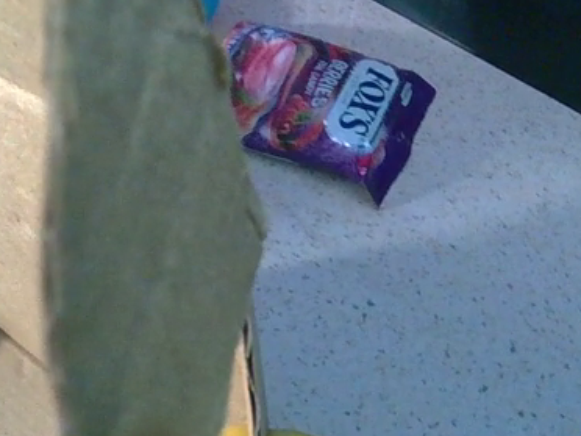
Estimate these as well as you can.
From the viewpoint of this photo, the spot at (419,235) is 37.6cm away.
The spot at (255,38) has a depth from the camera of 44.4cm.
The spot at (314,175) is at a depth of 40.1cm.
The spot at (242,13) is at a depth of 52.3cm.
How much farther the spot at (345,33) is than the spot at (461,289) from the camera: 16.5cm.
From the viewpoint of this photo, the spot at (519,161) is 43.0cm away.
The segment joining the spot at (314,175) and the spot at (345,33) has a length of 17.4cm.
